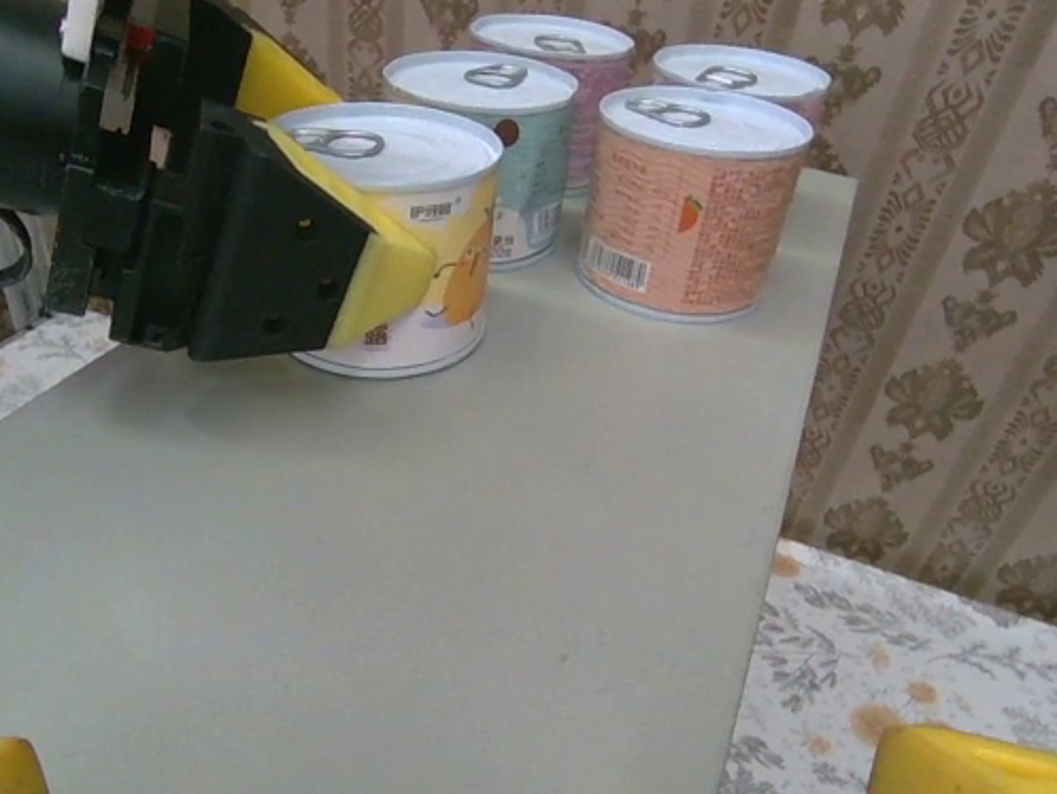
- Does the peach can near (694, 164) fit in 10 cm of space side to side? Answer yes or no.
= yes
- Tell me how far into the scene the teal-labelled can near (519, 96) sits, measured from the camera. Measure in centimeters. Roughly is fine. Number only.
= 30
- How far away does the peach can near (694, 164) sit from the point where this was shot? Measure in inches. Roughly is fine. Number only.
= 11
